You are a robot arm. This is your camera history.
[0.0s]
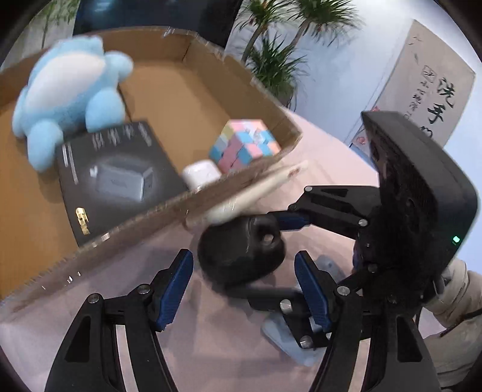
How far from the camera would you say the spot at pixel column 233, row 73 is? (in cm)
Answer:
26.9
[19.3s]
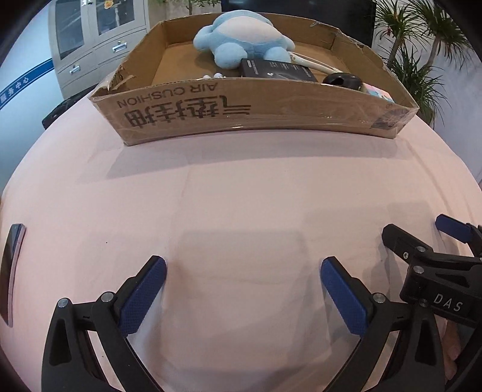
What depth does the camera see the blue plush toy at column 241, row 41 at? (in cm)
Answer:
16.0
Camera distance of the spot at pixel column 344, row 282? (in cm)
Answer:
7.4
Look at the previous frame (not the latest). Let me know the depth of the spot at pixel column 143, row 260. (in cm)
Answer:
14.8
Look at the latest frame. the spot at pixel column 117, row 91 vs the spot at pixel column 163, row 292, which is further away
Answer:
spot at pixel column 117, row 91
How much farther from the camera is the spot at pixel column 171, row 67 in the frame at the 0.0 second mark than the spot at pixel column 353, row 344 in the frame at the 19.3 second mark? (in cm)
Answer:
23.7
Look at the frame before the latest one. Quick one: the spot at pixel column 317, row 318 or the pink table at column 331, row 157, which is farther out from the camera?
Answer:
pink table at column 331, row 157
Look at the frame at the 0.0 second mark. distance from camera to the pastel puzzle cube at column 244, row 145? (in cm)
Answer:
19.3
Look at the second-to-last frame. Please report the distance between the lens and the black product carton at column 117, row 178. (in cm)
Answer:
13.5
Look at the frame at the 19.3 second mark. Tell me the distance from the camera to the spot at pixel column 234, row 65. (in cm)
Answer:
17.9
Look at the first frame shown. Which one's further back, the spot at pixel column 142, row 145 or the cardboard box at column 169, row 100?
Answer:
cardboard box at column 169, row 100
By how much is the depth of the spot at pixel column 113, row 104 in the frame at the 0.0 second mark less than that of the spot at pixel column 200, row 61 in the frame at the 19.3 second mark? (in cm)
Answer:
6.7
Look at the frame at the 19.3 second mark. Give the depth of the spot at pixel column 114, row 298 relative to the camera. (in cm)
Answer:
6.2
